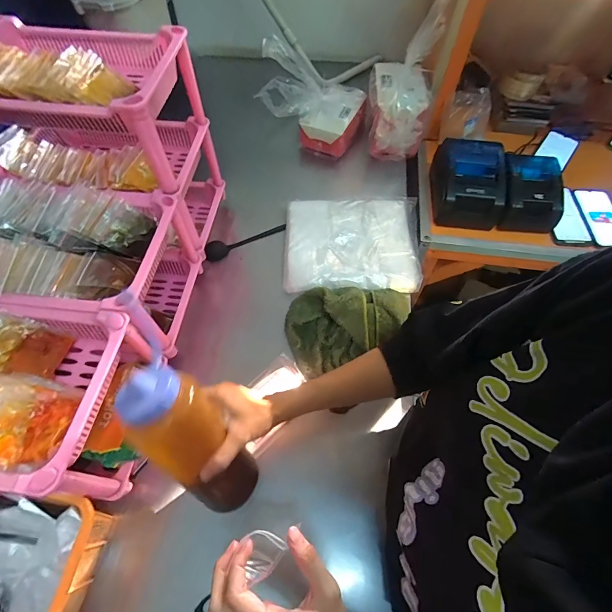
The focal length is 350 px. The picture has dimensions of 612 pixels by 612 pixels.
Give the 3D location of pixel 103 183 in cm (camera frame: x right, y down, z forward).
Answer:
(-31.5, -19.0, 54.0)

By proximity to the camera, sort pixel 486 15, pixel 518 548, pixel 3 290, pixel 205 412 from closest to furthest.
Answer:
pixel 518 548
pixel 205 412
pixel 3 290
pixel 486 15

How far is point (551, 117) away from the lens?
89.2 centimetres

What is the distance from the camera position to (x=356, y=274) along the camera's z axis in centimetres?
64.6

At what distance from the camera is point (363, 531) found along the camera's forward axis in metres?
0.491

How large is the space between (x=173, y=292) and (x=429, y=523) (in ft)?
1.805

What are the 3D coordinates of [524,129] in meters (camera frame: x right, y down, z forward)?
(0.554, -0.448, 0.882)

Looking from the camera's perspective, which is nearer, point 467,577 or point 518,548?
point 518,548

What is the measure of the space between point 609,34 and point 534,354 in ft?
3.188

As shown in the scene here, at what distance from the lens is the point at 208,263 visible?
71.0 centimetres

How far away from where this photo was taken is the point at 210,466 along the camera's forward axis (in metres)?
0.377

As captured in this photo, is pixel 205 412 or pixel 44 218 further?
pixel 44 218

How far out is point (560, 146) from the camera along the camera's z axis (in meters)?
0.904

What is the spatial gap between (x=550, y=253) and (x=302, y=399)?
629 mm

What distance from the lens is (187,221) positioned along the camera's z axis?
59.1cm

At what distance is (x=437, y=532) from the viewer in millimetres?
317

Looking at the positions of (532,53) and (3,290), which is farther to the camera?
(532,53)

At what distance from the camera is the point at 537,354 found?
259 millimetres

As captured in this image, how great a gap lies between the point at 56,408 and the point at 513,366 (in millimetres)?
452

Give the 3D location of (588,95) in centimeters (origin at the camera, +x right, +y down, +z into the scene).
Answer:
(76.0, -56.6, 93.3)

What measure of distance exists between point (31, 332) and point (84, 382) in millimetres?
93

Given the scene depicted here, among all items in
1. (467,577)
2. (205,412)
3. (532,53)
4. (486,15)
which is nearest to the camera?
(467,577)

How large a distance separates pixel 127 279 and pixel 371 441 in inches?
17.79
